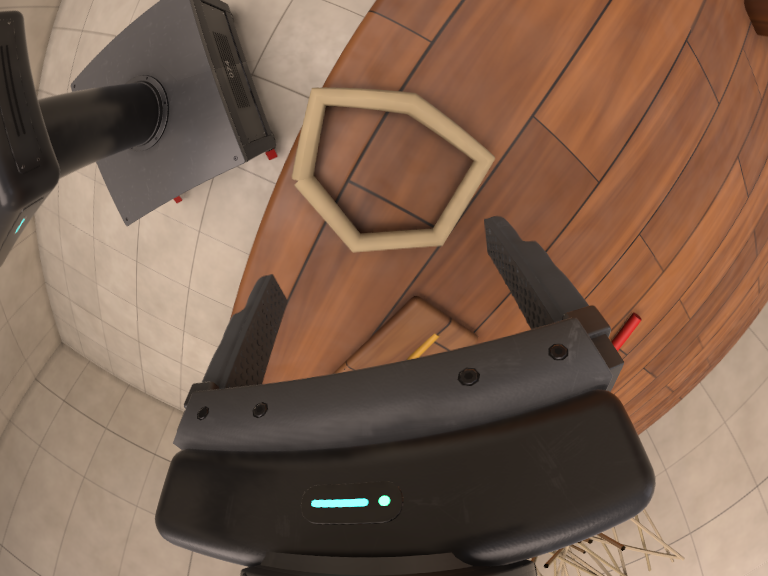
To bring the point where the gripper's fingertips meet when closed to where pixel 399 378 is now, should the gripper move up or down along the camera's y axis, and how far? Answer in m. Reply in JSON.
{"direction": "down", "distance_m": 0.033}

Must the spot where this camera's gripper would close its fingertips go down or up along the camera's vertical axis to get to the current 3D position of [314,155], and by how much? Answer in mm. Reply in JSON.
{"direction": "up", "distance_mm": 77}

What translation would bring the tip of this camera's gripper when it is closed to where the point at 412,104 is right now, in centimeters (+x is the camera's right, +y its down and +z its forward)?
(2.1, -10.4, 1.6)

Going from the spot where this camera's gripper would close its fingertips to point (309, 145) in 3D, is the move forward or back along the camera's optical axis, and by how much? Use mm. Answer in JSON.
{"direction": "forward", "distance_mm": 30}

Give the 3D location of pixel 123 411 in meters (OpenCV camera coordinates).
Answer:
(-1.792, 0.850, 1.446)

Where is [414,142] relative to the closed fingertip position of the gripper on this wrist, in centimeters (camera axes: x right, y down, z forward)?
(2.4, -9.0, 4.5)

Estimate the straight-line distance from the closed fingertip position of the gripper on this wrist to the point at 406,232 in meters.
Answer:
0.082

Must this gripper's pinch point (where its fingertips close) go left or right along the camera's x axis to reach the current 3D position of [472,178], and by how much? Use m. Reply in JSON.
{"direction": "right", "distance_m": 0.064}

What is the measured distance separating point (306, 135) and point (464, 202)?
118 millimetres

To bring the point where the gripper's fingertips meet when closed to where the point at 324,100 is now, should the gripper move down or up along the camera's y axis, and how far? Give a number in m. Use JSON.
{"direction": "up", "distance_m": 0.105}

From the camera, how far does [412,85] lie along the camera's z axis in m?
0.176

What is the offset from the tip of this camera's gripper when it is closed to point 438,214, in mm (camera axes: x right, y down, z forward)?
(45, -44, 78)

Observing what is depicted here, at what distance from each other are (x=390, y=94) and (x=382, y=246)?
0.358ft

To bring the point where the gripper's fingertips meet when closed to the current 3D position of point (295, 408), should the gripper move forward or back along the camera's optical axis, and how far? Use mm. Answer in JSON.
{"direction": "back", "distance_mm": 88}

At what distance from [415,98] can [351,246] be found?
0.115 m

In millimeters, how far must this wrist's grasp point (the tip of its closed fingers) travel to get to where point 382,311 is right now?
136

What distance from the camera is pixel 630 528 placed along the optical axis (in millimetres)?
867

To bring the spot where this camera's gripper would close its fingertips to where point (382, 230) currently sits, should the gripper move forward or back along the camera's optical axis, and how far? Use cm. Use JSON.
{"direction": "forward", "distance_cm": 8.5}

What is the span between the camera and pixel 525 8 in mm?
136

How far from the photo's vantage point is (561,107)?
17.8cm
